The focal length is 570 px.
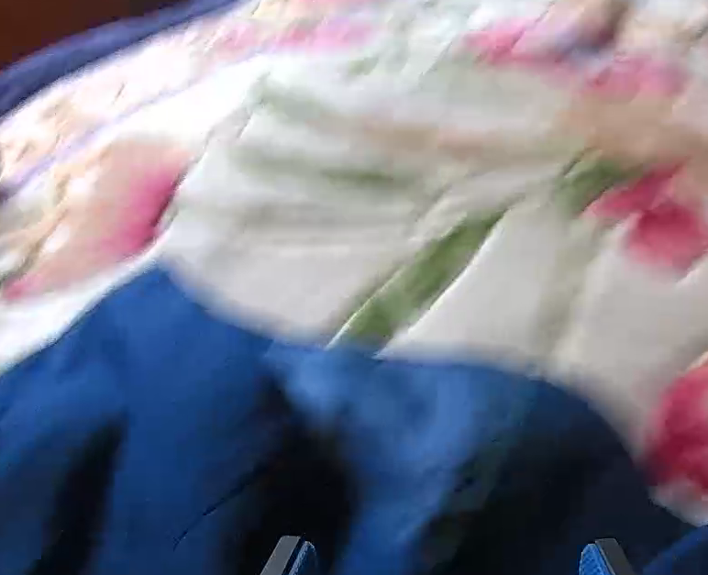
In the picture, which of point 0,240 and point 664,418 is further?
point 0,240

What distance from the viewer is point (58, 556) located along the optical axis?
176 millimetres

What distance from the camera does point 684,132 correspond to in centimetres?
39.6

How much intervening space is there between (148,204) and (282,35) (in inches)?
14.08

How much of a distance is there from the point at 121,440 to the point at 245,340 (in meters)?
0.066

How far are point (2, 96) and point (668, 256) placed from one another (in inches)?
24.15

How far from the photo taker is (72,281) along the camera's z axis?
1.073 feet

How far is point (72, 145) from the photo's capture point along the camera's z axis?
0.464 m

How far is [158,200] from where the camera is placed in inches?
15.19

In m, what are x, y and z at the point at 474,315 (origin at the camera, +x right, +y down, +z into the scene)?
(0.058, 0.013, 0.278)

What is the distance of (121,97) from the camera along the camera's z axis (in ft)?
1.745

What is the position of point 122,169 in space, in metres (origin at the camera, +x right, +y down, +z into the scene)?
(-0.180, -0.097, 0.422)

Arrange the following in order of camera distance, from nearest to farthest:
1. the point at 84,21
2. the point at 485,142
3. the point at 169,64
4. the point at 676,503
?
1. the point at 676,503
2. the point at 485,142
3. the point at 169,64
4. the point at 84,21

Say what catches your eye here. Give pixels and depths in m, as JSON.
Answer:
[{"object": "blurred blue garment", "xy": [86, 516], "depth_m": 0.189}]

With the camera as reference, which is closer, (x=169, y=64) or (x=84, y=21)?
(x=169, y=64)

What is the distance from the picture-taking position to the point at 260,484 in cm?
18.4

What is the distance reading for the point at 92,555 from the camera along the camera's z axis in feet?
0.589

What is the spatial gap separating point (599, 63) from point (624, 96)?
0.253 ft
